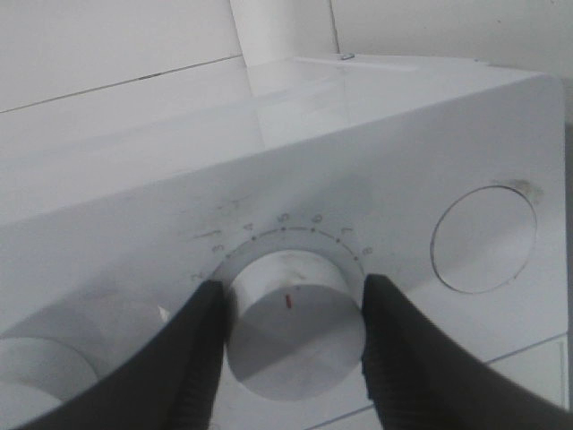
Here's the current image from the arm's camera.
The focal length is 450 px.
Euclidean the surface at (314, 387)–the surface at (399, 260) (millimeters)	43
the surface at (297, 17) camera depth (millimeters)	465
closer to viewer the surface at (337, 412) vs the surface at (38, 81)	surface at (337, 412)
